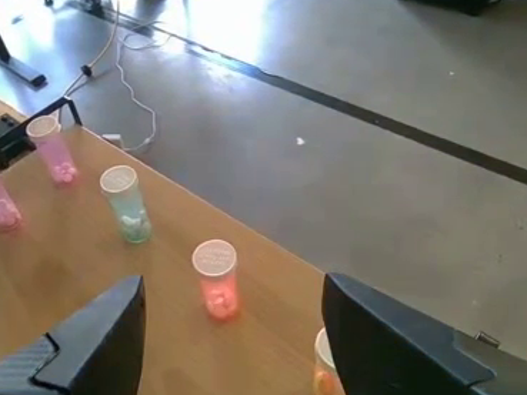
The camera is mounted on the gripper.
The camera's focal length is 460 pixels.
### Is it accurate to tell a viewer of this photo that the red-orange bottle at (x=217, y=277) sits on the right side of the green bottle at (x=124, y=201)?
yes

### For someone looking through this camera's viewfinder, is the green bottle at (x=124, y=201) on their right or left?
left

### With a dark bar growing down from the image's top, would the green bottle at (x=124, y=201) stay uncovered longer than the red-orange bottle at (x=217, y=277)?
no

